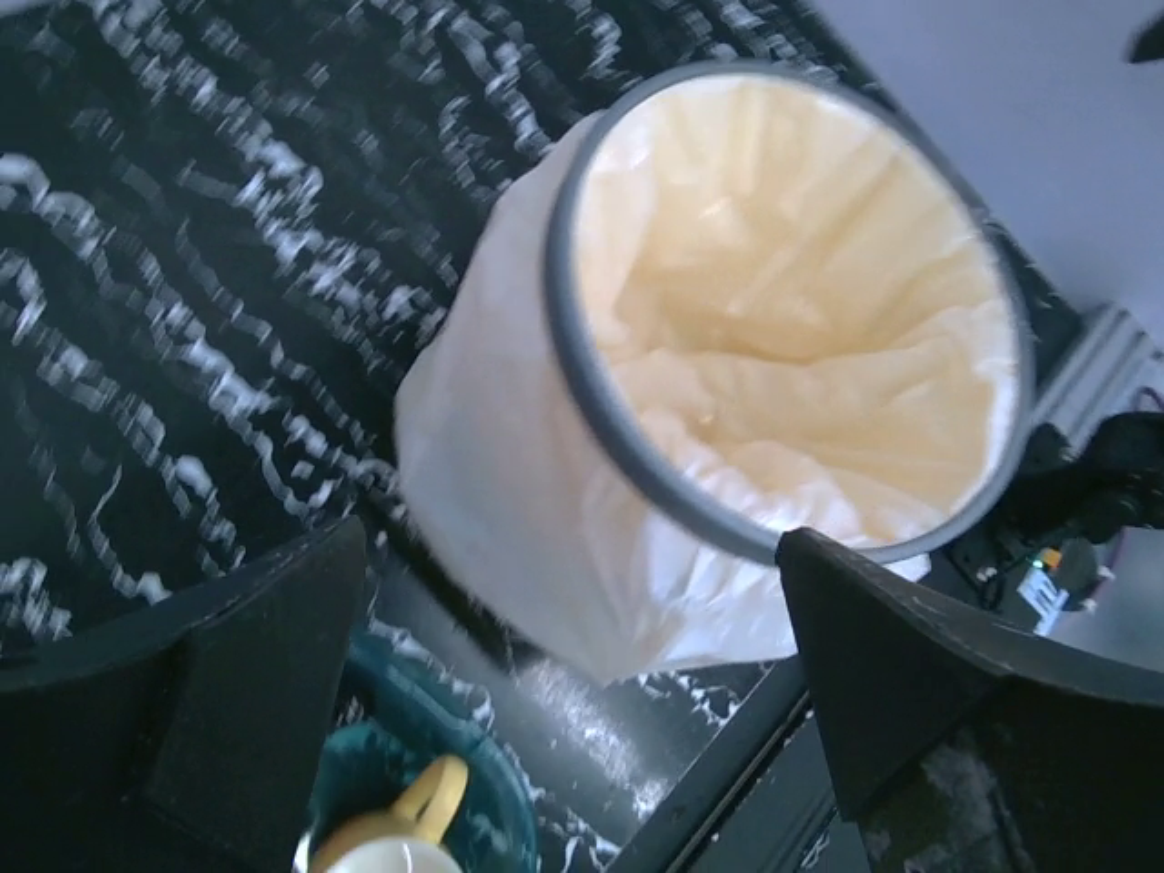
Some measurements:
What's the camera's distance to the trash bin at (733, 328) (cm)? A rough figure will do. 48 centimeters
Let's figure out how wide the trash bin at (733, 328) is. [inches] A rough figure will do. 9 inches
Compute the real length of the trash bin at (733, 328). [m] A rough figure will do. 0.34 meters
